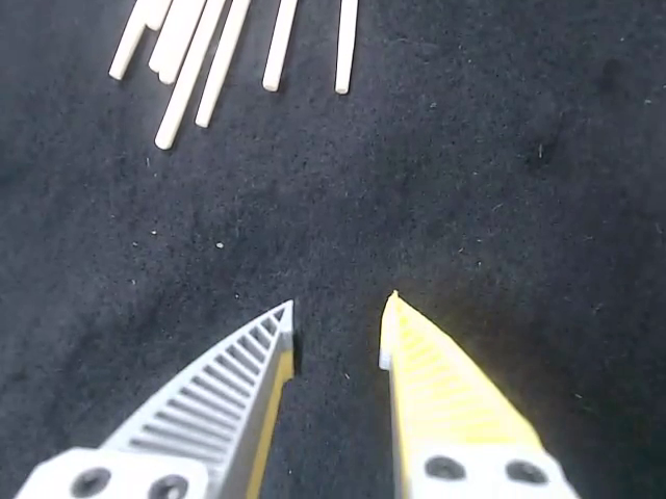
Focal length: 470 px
Depth check: is the point at (118, 444) in front of the point at (107, 56) from the camera's point of view? True or false? true
Between the point at (213, 152) and the loose chopsticks near (199, 53), how far is it? A rough figure will do. Reply in plain English. The real-world distance between the loose chopsticks near (199, 53) and the point at (213, 152) is approximately 4cm.
How much distance separates the camera from the loose chopsticks near (199, 53)? A rough figure will do. Reply in plain English. The camera depth at the loose chopsticks near (199, 53) is 18cm.
How far is the point at (254, 135) from me, looking through this camera? A rough figure will do. Reply in plain English. The point at (254, 135) appears at a camera distance of 17cm.
Give me the range from the camera to the point at (631, 143). A rough figure will do. Reply in plain English. Looking through the camera, the point at (631, 143) is about 16cm away.
Give the depth of the point at (354, 269) relative to the camera. A rough figure will do. Reply in plain English. The point at (354, 269) is at a depth of 16cm.
Guess how far the point at (522, 245) is from the lens. A rough figure will do. Reply in plain English. The distance between the lens and the point at (522, 245) is 16cm.
depth from camera for the point at (213, 152)
A rough figure will do. Reply in plain English. The z-distance from the camera to the point at (213, 152) is 17cm.
